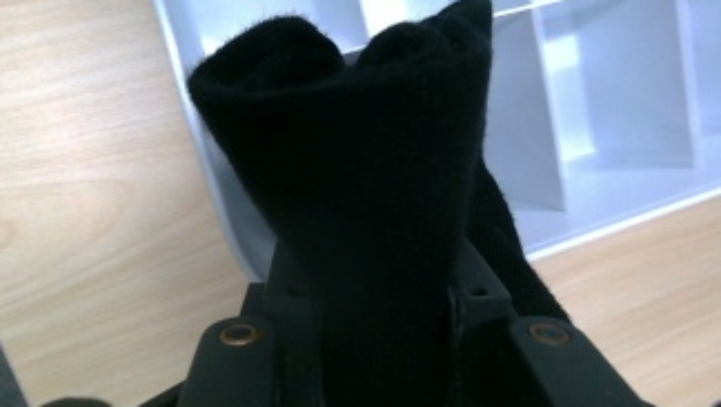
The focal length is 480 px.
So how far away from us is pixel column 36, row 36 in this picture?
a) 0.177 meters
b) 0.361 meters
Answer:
a
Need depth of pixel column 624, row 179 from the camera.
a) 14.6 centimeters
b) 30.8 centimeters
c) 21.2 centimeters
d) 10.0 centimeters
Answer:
c
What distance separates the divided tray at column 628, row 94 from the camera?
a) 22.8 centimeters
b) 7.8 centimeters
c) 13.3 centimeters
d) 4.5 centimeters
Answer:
a
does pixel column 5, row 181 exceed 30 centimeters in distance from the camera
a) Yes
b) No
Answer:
b
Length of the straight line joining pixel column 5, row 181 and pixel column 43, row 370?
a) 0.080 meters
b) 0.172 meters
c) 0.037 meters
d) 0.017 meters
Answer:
a
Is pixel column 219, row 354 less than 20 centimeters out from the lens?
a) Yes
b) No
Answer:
a
